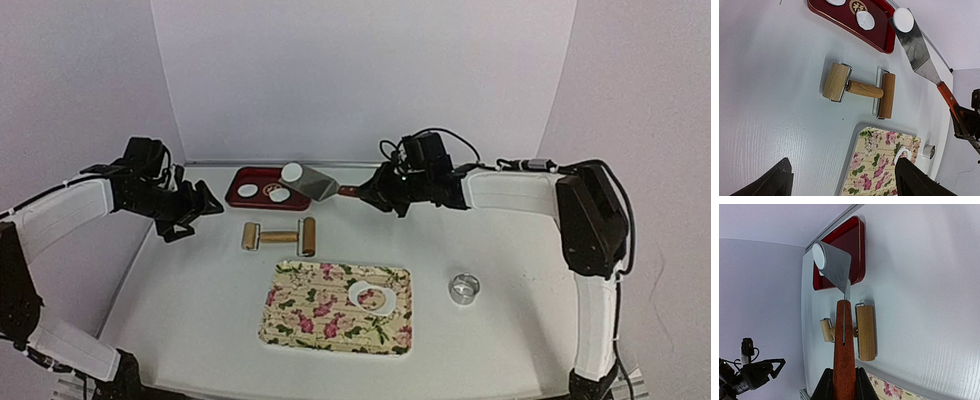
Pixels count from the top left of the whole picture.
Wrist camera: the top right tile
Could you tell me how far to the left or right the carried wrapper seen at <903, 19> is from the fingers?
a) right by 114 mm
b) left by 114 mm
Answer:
a)
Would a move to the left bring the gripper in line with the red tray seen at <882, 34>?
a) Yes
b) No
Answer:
b)
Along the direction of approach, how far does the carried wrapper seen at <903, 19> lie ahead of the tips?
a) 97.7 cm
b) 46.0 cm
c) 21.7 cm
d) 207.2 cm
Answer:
c)
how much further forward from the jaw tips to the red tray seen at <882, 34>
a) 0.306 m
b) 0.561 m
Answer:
a)
